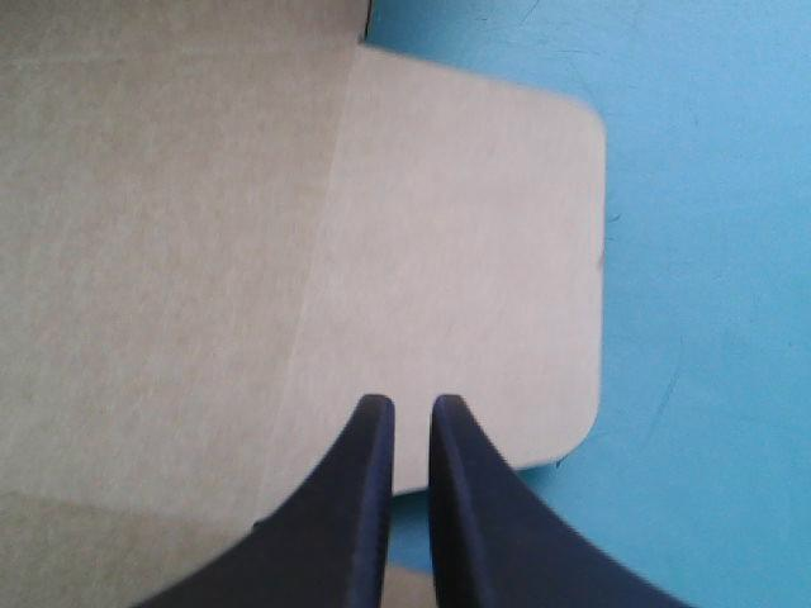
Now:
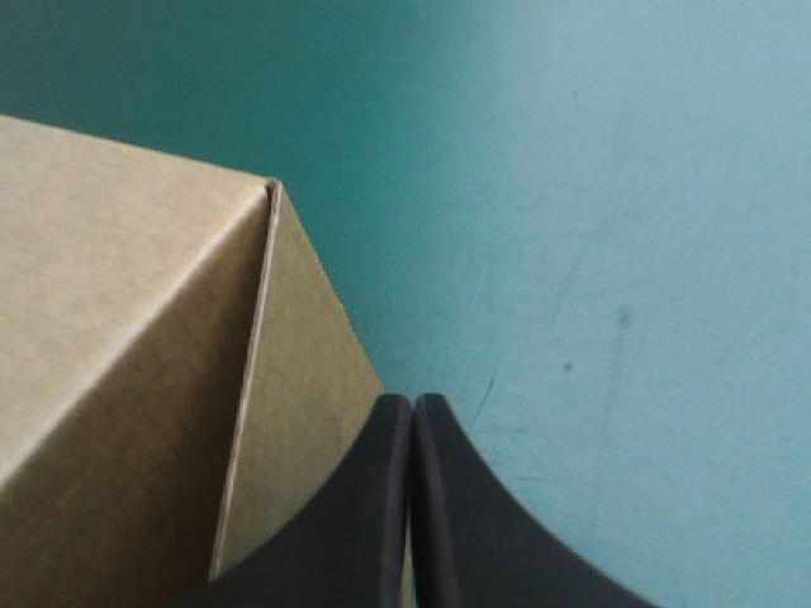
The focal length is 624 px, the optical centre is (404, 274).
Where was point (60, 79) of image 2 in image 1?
out of view
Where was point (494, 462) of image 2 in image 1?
[539, 35]
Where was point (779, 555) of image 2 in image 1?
[774, 88]
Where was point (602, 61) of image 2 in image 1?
out of view
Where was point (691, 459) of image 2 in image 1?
[704, 35]
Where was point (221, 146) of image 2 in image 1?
out of view
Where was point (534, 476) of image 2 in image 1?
[573, 43]
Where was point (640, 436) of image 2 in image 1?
[662, 22]
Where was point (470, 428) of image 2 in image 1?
[518, 15]
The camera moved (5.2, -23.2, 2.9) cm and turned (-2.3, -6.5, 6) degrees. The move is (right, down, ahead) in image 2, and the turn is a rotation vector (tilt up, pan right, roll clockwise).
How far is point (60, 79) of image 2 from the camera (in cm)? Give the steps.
Match in image 1: out of view, so can't triangulate
Depth ≈ 46.4 cm
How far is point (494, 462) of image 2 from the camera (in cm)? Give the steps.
Match in image 1: (539, 35)
Lens distortion: small
Corrected for the turn = (539, 35) rotated by (2.3, 6.5, -6) degrees = (589, -19)
Shift in y = -19 - 462 = -481 px
Pixels from centre = -19 - 274 = -293 px
Depth = (focal length · move down - pixels from centre · move ahead) / shift = (624 · (-23.2) - (-293) · 2.9) / (-481) = (-14476.8 - (-849.7)) / (-481) = -13627.1 / (-481) = 28.3 cm
